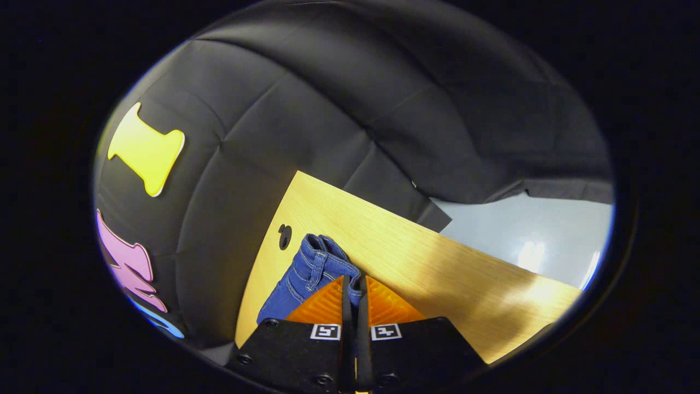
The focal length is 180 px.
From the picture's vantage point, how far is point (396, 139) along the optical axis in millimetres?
484

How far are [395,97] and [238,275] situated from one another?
71.4 centimetres

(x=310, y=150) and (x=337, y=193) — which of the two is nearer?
(x=337, y=193)

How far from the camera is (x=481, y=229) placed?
0.660 m

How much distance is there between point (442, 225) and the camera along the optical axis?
0.823 meters

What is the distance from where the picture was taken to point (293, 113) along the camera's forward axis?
38.0 cm

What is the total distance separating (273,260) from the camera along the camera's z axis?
0.348 metres

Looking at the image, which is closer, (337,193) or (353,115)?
(337,193)

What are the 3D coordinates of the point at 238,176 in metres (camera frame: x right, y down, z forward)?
(-0.269, -0.068, 0.353)

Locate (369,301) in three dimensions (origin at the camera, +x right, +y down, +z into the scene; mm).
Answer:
(12, 74, 96)

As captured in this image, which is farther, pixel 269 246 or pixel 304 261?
pixel 269 246

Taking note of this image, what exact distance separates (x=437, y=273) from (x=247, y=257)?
1.675 ft

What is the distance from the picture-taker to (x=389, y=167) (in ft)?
1.994

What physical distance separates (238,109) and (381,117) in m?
0.365

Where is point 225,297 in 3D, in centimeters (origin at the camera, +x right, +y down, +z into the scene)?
(-42.8, 37.3, 39.1)

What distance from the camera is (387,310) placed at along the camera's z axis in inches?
3.30

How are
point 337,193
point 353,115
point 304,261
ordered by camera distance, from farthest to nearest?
1. point 353,115
2. point 337,193
3. point 304,261

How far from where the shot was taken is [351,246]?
19.3 centimetres

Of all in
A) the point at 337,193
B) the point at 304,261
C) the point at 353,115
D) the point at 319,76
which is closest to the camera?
the point at 304,261

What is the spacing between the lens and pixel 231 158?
325 millimetres

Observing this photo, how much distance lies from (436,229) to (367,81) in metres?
0.818

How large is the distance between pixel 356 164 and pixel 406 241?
0.429m

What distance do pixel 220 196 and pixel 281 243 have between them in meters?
0.199
